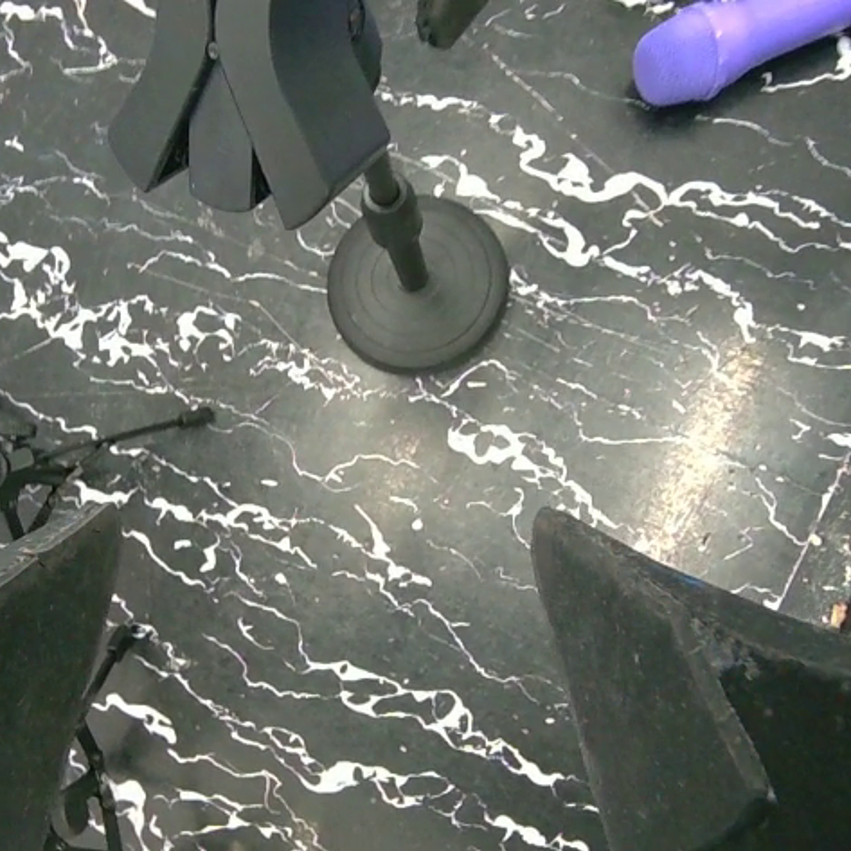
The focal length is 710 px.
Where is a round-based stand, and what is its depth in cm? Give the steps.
Position in the image: (405, 331)
Edges: (332, 320), (505, 257)
Size in the image = sqrt((505 - 332)^2 + (320 - 257)^2) = 184 px
Real size: about 11.1 cm
Distance = focal length * real size / size in the image = 710 * 11.1 / 184 = 42.8 cm
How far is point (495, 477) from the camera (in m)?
0.418
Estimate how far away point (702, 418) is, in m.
0.398
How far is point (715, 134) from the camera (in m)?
0.411
